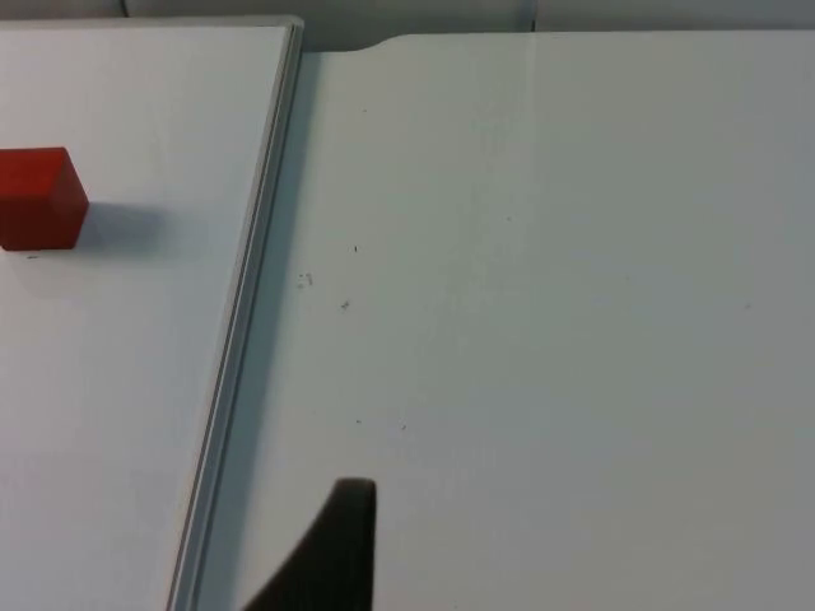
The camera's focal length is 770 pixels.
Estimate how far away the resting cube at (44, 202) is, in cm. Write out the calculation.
Actual span ≈ 6.6 cm
Endpoints: (44, 149), (44, 248)
Apparent span = 248 - 149 = 99 px
Depth = focal length * actual span / apparent span = 770 * 6.6 / 99 = 51.3 cm
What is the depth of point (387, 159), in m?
0.612
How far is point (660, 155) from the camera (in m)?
0.605
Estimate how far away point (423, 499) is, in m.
0.421
